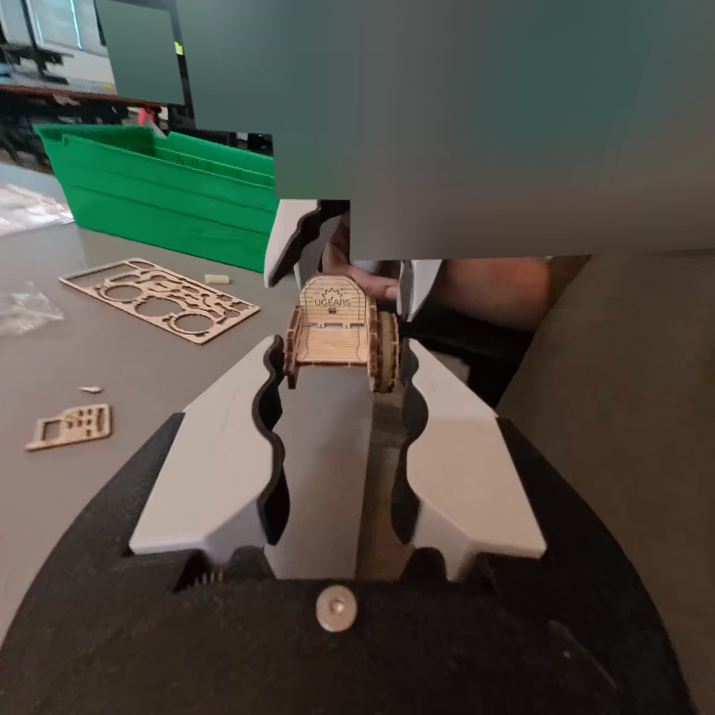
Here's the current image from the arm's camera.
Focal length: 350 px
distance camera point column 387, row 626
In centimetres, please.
4.7 centimetres
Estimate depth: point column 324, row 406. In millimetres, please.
267 millimetres
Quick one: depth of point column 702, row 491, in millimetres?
132 millimetres
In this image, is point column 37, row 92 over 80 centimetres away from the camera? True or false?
true
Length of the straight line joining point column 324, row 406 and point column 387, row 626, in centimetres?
22.2 centimetres
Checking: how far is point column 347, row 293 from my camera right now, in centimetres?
13.9 centimetres
